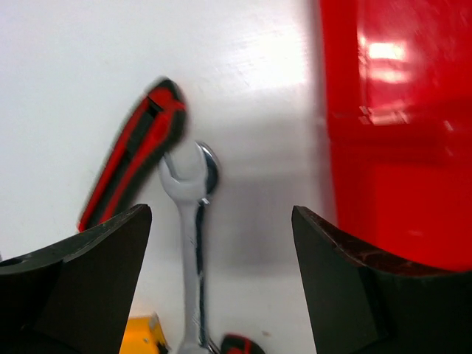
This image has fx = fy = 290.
the wrench offset from the fingertips along pointing direction = 5 centimeters
fingers to the chunky red-and-black rubber-coated tool handle at pixel x=155, y=127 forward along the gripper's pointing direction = 7 centimeters
